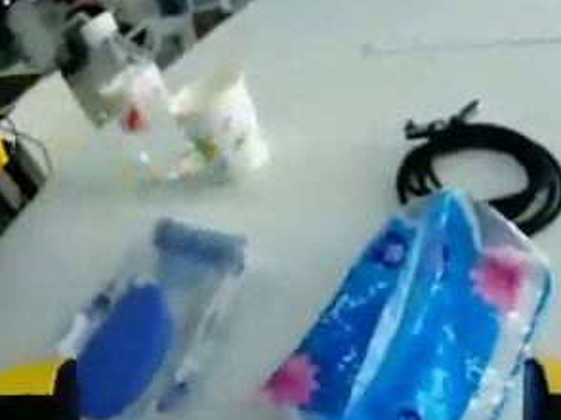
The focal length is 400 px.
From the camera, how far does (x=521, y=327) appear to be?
0.159 m

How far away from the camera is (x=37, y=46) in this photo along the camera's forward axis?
3.905 m

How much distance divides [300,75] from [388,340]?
37.4 centimetres

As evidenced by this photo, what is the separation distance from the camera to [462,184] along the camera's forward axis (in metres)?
0.241

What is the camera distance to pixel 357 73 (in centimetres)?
41.1

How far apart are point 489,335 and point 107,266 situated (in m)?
0.296

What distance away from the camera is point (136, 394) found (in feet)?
0.679

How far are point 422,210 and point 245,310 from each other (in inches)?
4.71

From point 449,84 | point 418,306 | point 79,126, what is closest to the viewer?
point 418,306

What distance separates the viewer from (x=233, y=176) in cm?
34.2

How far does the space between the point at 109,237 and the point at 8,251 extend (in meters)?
0.214

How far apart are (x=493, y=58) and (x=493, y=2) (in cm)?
18.0

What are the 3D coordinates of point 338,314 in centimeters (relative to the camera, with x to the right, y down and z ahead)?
(3.0, 5.4, 20.4)

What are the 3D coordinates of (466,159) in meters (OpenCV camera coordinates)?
(0.128, -0.034, 0.256)

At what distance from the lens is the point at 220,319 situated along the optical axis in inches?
9.03

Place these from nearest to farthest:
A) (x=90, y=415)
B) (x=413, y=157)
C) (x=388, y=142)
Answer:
(x=90, y=415) → (x=413, y=157) → (x=388, y=142)

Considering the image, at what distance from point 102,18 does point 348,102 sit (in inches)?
9.58

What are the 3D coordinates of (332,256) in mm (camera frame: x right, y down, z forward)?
(32, 28, 243)

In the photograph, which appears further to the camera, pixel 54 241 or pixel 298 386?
pixel 54 241

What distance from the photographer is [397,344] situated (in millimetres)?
155

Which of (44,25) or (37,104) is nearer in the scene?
(37,104)

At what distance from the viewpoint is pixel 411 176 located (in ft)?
0.850

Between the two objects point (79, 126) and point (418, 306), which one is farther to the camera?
point (79, 126)
